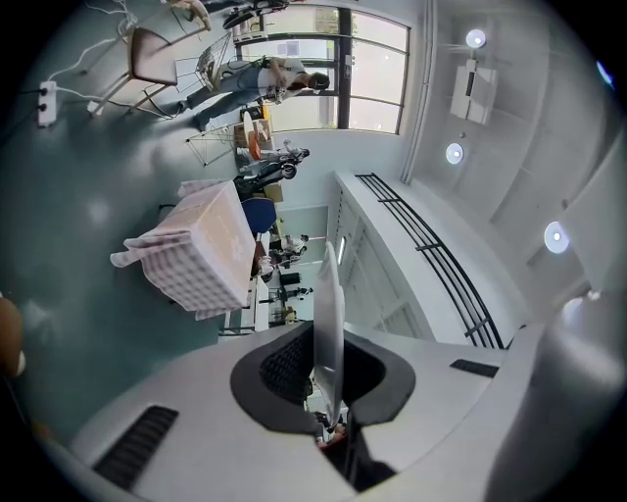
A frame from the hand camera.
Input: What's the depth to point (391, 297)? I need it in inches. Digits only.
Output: 97.1
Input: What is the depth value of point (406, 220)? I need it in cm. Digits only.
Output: 268.9
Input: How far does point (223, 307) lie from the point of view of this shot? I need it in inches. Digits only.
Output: 32.0
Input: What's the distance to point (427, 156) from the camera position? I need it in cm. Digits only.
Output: 338.4
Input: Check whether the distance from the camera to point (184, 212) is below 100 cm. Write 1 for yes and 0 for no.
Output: 1
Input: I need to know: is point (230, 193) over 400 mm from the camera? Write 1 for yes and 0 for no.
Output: 1
